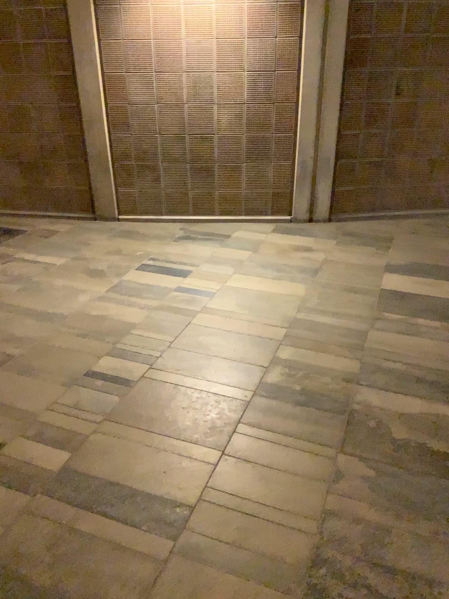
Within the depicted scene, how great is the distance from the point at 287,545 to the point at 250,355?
1.19 metres

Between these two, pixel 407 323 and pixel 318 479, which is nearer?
pixel 318 479

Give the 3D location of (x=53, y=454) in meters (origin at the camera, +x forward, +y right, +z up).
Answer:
(2.12, -0.72, -0.69)

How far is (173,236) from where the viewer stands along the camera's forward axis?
14.7ft

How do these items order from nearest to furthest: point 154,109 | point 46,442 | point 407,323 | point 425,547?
point 425,547, point 46,442, point 407,323, point 154,109

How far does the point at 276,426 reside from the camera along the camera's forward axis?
227 cm

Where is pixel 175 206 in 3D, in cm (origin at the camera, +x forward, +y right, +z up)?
(482, -47, 84)

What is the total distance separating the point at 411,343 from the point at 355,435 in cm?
89

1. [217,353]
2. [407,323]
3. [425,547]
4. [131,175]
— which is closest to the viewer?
[425,547]

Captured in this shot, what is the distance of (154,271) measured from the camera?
3.82 m

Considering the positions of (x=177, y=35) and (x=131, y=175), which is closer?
(x=177, y=35)

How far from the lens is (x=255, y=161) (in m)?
4.57

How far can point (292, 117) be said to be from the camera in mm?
4363

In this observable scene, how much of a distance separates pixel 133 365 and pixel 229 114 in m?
2.63

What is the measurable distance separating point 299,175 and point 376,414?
2.79 metres

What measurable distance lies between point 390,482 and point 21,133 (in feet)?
14.0

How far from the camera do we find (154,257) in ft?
13.3

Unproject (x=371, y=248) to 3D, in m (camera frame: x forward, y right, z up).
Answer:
(4.20, 1.25, 0.38)

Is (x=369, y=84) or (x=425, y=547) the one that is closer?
(x=425, y=547)

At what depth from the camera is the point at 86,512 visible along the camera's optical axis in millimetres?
1857

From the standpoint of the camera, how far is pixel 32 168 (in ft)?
15.6

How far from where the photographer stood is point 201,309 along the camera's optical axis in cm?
327

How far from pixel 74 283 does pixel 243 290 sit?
48.7 inches
